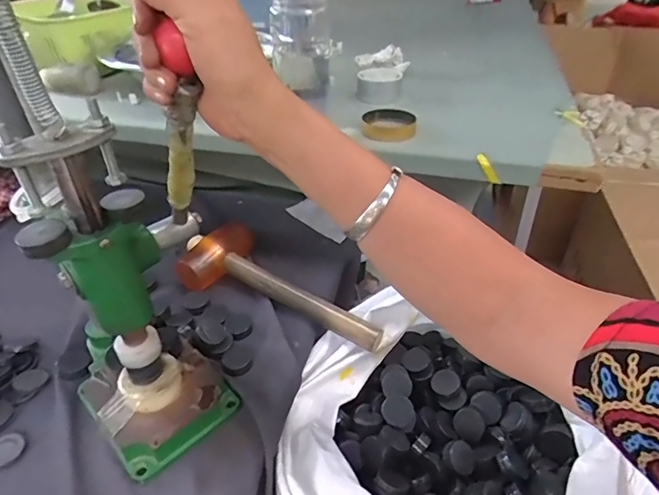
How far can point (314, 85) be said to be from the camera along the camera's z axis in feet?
1.89

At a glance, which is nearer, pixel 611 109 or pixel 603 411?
pixel 603 411

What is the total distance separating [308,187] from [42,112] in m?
0.17

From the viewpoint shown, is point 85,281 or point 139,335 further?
point 139,335

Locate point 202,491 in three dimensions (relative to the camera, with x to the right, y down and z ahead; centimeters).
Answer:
(-11.5, 22.1, 41.2)

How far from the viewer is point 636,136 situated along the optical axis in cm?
144.4

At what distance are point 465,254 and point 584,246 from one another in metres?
1.00

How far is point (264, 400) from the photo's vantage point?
0.47 m

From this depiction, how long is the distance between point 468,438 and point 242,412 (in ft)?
0.81

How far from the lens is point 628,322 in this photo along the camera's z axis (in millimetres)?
262

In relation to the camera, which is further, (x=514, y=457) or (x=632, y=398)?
(x=514, y=457)

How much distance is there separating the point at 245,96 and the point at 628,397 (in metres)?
0.28

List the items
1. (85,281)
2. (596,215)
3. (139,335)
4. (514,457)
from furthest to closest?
1. (596,215)
2. (514,457)
3. (139,335)
4. (85,281)

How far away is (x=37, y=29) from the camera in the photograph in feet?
2.34

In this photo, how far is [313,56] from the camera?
54.9 centimetres

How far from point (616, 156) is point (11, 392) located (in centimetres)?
149.9

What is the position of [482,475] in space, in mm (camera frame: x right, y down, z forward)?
(160, 239, 477)

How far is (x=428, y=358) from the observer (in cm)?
56.0

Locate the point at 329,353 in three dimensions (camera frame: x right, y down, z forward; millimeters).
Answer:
(0, 130, 557)

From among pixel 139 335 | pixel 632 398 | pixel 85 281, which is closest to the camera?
pixel 632 398

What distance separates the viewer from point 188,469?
42.7cm

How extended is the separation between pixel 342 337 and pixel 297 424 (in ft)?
0.37

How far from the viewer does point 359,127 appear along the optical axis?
58.5cm
